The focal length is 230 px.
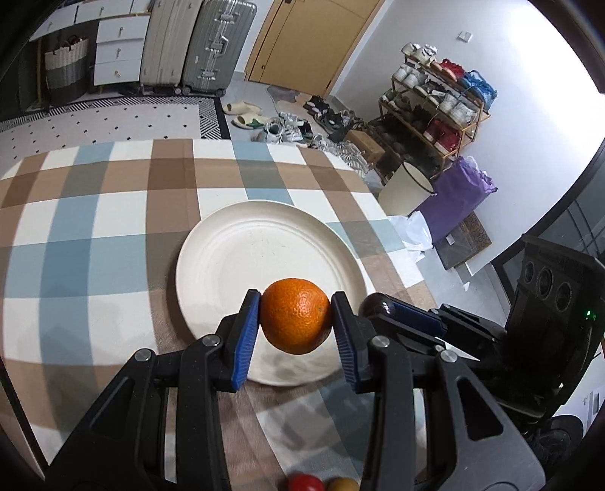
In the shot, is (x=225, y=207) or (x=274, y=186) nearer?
(x=225, y=207)

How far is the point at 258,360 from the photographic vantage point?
0.598 ft

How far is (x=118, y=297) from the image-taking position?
0.16 meters

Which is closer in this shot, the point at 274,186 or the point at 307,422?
the point at 307,422

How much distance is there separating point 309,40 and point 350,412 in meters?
2.39

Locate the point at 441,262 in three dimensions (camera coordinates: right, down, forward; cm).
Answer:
(91.4, 15.8, 126.4)

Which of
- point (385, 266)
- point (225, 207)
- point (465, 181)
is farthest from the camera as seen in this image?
point (465, 181)

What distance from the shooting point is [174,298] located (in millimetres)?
190

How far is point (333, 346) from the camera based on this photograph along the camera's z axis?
0.22m

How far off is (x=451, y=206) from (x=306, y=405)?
1.28 m

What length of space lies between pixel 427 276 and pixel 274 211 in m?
1.15

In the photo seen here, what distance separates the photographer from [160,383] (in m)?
0.06

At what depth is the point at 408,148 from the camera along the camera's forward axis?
4.406 ft

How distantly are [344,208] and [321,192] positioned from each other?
4.5 centimetres

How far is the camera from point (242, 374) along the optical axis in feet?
0.24

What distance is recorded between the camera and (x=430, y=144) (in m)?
1.14

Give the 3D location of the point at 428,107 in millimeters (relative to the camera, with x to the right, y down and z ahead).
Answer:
(874, -863, 1185)

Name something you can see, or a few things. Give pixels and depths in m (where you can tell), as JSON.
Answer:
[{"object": "dark fruit", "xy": [376, 305], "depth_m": 0.149}, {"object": "cream plate", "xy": [264, 249], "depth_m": 0.257}, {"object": "red fruit", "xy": [302, 483]}, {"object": "shoe rack", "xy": [438, 98], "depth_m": 1.002}, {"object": "checked tablecloth", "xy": [94, 234]}]
